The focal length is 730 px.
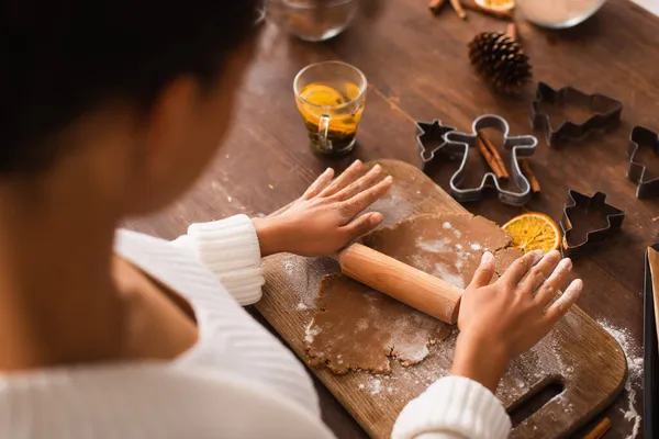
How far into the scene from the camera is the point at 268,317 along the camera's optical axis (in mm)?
970

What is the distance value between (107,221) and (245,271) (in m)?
0.51

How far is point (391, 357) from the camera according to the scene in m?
0.91

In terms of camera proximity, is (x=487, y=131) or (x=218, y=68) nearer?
(x=218, y=68)

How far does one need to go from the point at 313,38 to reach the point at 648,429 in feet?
2.87

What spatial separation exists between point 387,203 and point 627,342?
0.38 m

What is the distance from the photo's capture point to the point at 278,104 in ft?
4.19

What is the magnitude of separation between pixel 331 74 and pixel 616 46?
1.79 ft

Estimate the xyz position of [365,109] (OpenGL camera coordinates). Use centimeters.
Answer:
(6, 19, -126)

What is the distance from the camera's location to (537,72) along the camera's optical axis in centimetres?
130

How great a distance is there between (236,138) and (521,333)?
584 mm

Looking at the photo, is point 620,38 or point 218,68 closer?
point 218,68

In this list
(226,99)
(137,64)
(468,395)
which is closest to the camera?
(137,64)

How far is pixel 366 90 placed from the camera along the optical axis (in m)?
1.19

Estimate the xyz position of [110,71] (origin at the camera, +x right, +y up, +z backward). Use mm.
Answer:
(-113, 76, -377)

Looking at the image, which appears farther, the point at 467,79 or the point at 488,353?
the point at 467,79

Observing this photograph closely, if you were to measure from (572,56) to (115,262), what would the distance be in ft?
3.24

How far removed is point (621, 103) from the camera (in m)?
1.21

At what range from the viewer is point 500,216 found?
43.2 inches

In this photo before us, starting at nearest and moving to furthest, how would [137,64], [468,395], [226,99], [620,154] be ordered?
[137,64] < [226,99] < [468,395] < [620,154]

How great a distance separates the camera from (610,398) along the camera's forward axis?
2.89 feet

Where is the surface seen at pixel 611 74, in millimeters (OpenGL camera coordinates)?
(496, 256, -1292)

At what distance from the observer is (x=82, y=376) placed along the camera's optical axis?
491 mm
